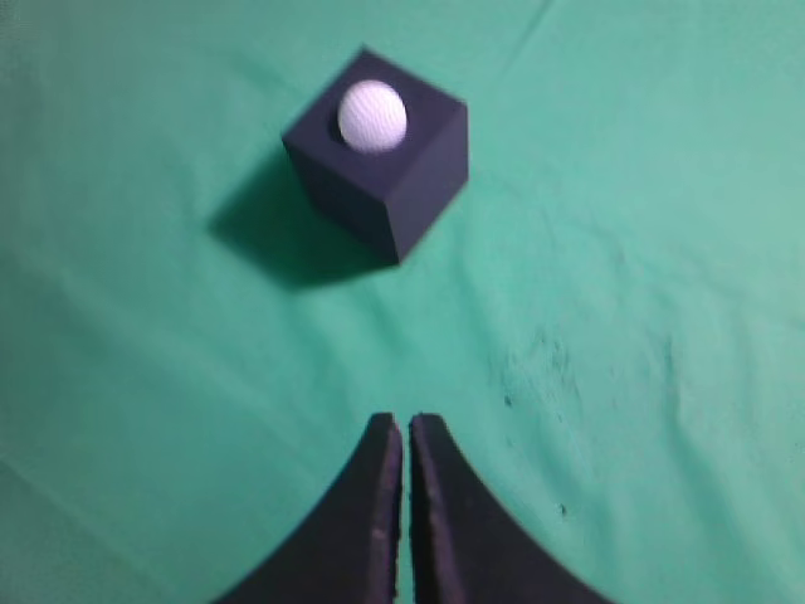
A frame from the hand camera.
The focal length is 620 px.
Real size question: the ball or the cube near (386, 195), which is bigger? Answer in JSON.
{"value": "cube"}
Going from the cube near (386, 195) to the ball near (372, 118), what are the camera-frame left/right, up/down and forward/back distances? Use m. Use signs: + is right and up and forward. Answer in JSON.
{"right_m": -0.008, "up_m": 0.044, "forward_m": 0.007}
